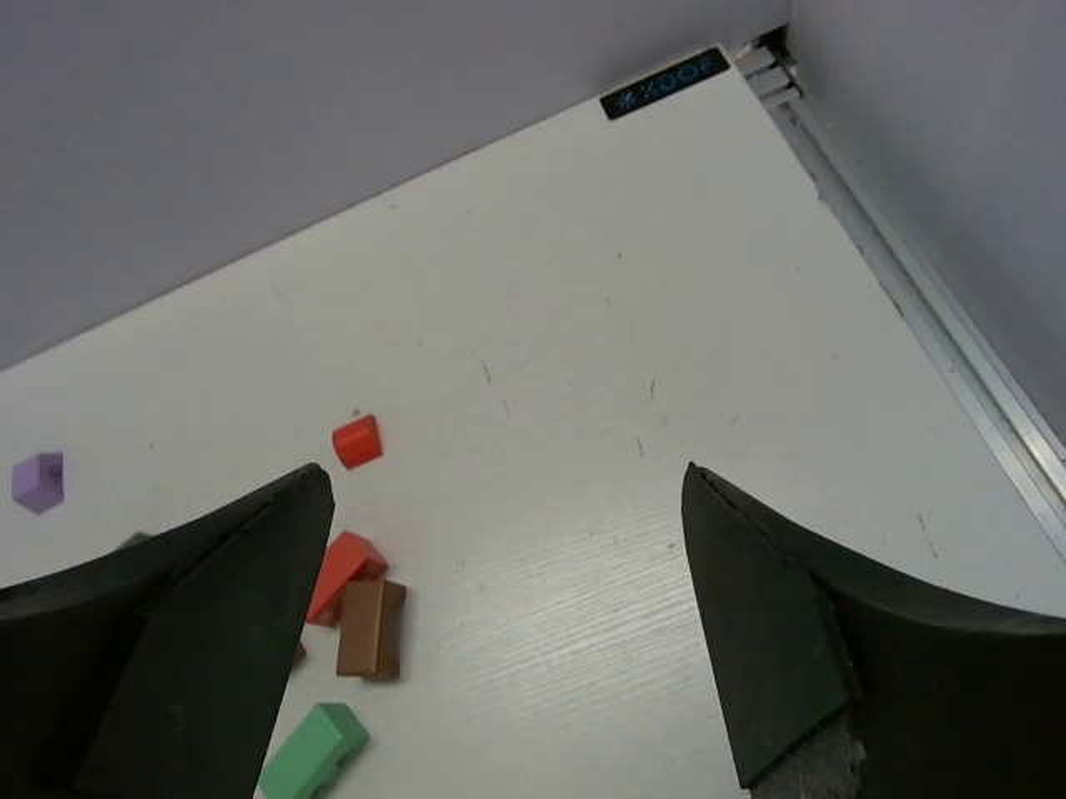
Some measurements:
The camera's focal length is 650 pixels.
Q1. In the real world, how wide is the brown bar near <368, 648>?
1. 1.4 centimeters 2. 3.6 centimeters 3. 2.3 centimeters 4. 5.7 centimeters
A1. 2.

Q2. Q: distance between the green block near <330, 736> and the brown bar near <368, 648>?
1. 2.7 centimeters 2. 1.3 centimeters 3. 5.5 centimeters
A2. 3.

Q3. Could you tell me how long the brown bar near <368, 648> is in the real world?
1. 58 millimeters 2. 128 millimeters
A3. 1.

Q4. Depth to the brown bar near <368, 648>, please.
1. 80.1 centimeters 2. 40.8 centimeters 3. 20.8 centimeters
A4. 2.

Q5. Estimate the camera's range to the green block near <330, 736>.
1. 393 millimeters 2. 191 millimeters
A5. 1.

